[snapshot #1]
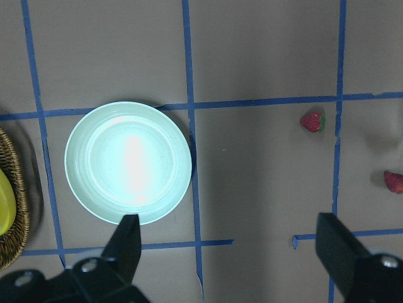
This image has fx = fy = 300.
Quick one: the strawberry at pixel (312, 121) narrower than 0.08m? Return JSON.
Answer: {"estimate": true}
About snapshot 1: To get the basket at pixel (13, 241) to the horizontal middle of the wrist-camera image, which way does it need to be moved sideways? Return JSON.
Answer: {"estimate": "right"}
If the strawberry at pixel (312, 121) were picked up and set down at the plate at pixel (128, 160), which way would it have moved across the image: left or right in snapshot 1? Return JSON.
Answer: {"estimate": "left"}
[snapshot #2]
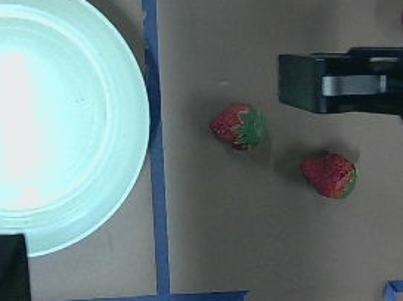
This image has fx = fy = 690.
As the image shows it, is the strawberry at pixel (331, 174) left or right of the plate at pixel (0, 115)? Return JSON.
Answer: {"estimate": "right"}
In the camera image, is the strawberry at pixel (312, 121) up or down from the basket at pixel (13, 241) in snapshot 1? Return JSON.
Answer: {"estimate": "up"}
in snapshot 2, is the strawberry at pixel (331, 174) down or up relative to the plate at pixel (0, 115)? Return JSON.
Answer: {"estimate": "down"}
